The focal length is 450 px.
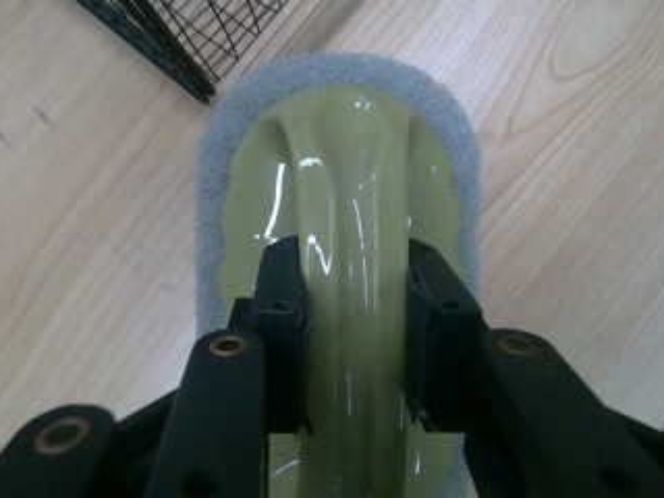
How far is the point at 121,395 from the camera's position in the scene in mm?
184

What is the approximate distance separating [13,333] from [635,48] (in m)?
0.28

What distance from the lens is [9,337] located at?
19.2 centimetres

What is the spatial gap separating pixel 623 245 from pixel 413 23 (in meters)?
0.12

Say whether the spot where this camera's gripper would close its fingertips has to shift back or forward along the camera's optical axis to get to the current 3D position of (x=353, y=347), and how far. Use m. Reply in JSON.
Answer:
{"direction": "back", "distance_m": 0.027}

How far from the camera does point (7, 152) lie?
20.3 centimetres

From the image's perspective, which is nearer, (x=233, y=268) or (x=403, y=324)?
(x=403, y=324)

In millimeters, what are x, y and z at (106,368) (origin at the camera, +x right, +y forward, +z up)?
(-97, 186, -51)

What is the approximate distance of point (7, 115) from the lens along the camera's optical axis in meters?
0.21

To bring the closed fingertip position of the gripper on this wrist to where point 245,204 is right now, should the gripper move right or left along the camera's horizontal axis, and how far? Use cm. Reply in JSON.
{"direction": "left", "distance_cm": 2.4}

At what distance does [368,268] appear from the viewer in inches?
3.49

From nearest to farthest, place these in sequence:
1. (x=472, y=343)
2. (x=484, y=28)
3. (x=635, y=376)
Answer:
(x=472, y=343) → (x=635, y=376) → (x=484, y=28)

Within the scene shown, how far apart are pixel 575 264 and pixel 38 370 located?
225 mm

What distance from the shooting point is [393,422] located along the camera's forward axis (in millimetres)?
88

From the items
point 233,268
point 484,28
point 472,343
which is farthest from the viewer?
point 484,28

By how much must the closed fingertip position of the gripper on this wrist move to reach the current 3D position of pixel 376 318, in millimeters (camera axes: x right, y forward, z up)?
(7, -27, -6)

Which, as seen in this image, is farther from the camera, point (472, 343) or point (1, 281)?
point (1, 281)

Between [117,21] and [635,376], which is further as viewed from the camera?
[117,21]

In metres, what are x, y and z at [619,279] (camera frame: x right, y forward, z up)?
(0.104, 0.171, -0.011)

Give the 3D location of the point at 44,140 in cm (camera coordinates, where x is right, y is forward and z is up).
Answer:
(-13.5, 20.2, 5.1)

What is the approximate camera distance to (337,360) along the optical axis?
0.284ft

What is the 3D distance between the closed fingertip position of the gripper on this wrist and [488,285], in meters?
0.08

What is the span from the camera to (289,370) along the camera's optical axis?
0.08 m

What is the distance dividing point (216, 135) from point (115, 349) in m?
0.11

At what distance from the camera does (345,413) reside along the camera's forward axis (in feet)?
0.28
